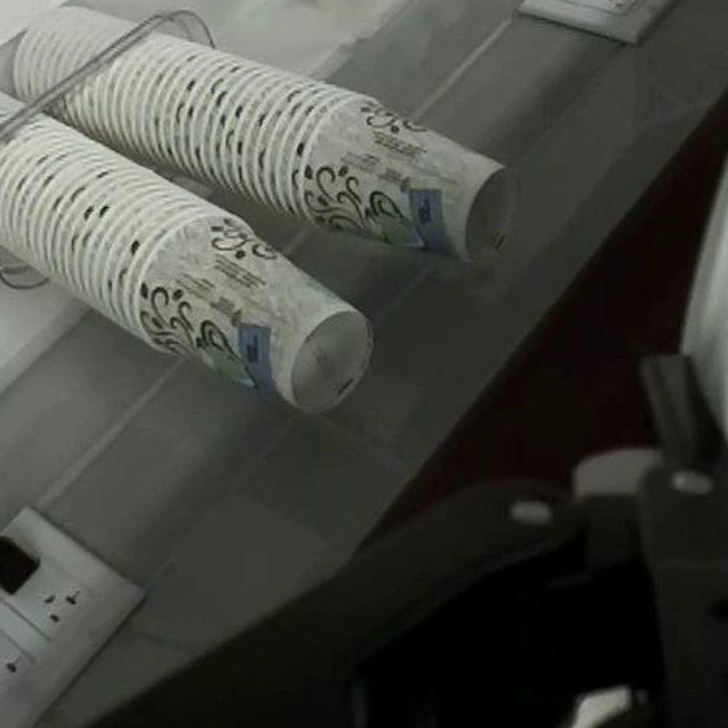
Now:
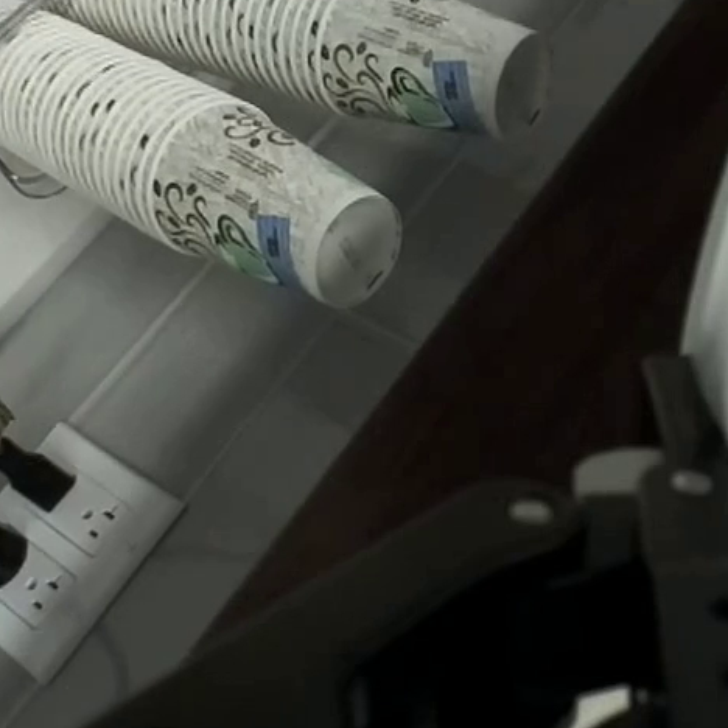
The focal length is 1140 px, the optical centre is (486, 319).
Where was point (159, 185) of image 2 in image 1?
[146, 289]
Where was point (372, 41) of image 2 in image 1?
[354, 165]
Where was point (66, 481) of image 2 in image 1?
[30, 565]
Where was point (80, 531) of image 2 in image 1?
[41, 614]
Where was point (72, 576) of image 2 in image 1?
[30, 659]
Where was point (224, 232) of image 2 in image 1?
[206, 336]
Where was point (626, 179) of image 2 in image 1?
[591, 342]
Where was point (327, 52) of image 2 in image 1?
[310, 172]
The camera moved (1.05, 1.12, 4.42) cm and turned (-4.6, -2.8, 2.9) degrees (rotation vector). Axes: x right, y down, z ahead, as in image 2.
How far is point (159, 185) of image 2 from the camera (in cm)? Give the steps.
Same point in image 1: (146, 289)
Lens distortion: small
With the camera's turn undone = (146, 289) rotated by (4.6, 2.8, -2.9) degrees = (201, 214)
Shift in x = 201 - 159 = 42 px
Pixels from centre = 201 - 486 = -285 px
Depth = (focal length * move right - pixels from centre * move ahead) / shift = (1140 * 1.05 - (-285) * 4.42) / 42 = (1197 - (-1259.7)) / 42 = 2456.7 / 42 = 58.5 cm
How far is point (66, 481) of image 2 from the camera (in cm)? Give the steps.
Same point in image 1: (30, 565)
Lens distortion: small
With the camera's turn undone = (30, 565) rotated by (4.6, 2.8, -2.9) degrees = (110, 488)
Shift in x = 110 - 66 = 44 px
Pixels from centre = 110 - 486 = -376 px
Depth = (focal length * move right - pixels from centre * move ahead) / shift = (1140 * 1.05 - (-376) * 4.42) / 44 = (1197 - (-1661.92)) / 44 = 2858.92 / 44 = 65.0 cm
